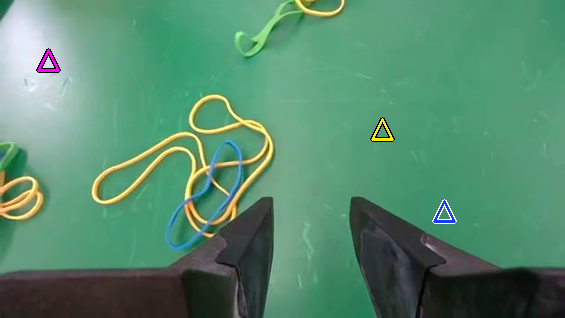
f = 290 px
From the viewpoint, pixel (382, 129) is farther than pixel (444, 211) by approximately 2.8 cm.
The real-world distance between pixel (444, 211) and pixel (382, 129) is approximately 6.3 cm.
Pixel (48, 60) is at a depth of 29.4 cm.
